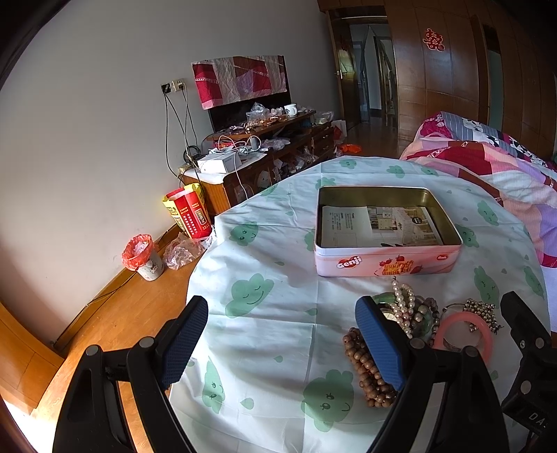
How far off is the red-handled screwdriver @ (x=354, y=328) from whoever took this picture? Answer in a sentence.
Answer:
No red-handled screwdriver in view, so I can't say.
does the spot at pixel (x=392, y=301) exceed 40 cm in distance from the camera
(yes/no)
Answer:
no
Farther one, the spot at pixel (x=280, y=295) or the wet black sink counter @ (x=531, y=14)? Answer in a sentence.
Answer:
I'd need a view that shows the wet black sink counter, and this one doesn't.
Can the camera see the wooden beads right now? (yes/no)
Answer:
yes
